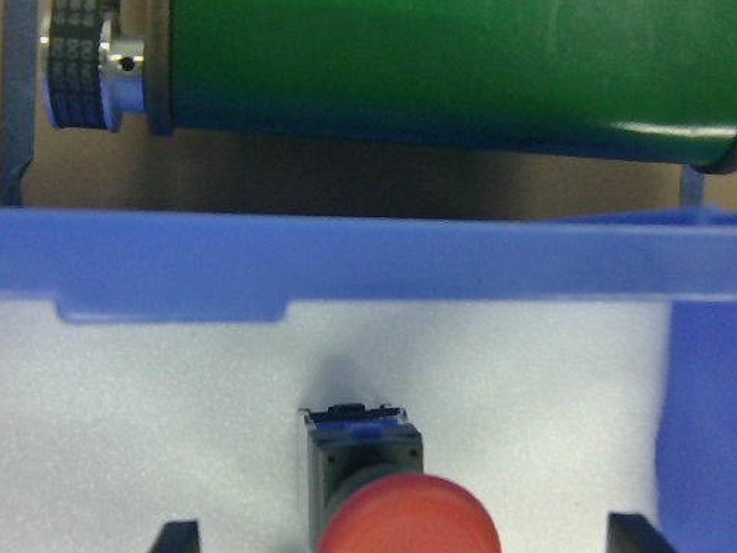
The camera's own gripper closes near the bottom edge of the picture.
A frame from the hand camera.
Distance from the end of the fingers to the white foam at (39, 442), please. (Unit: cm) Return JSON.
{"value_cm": 12.0}

